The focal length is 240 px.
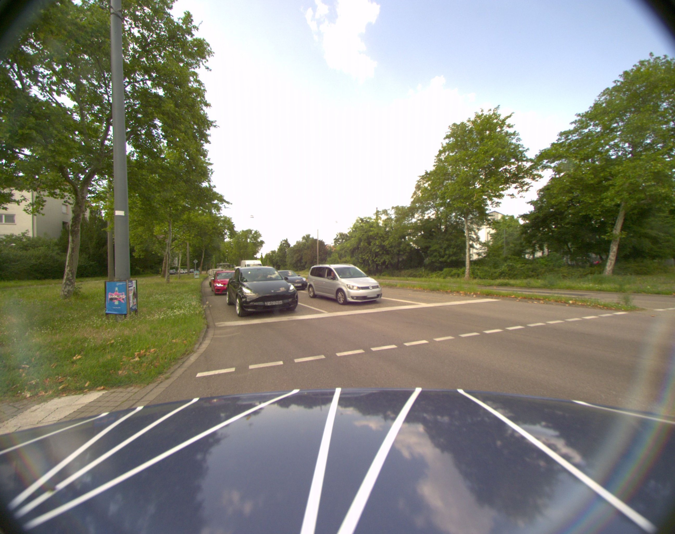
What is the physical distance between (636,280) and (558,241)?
11160 millimetres

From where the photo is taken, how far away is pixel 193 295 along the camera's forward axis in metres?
13.3

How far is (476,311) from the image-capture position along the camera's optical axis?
324 inches

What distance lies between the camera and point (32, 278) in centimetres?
2566

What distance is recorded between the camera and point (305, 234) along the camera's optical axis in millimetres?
71643

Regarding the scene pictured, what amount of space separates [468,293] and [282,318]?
8690 millimetres

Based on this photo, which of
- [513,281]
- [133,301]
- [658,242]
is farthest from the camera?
[658,242]

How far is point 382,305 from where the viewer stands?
31.7 feet

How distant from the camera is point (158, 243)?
100ft

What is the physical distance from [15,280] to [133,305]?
105ft

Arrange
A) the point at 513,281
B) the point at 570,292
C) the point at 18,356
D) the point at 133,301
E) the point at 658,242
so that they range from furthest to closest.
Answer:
the point at 658,242
the point at 513,281
the point at 570,292
the point at 133,301
the point at 18,356

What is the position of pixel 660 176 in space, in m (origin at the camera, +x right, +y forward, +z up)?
(16.59, 12.22, 4.79)

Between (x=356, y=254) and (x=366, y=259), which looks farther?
(x=356, y=254)

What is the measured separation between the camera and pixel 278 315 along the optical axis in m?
8.37

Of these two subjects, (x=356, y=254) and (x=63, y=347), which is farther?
(x=356, y=254)

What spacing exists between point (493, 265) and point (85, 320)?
100 feet

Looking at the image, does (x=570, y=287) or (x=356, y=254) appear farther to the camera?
(x=356, y=254)

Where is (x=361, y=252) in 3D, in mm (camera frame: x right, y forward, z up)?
(3150, 33597, 2416)

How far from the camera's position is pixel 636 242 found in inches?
890

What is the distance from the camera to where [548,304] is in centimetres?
860

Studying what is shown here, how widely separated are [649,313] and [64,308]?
20625 millimetres

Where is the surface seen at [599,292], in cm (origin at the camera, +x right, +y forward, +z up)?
(1458, 1327, -128)

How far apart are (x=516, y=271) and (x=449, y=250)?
6331 mm
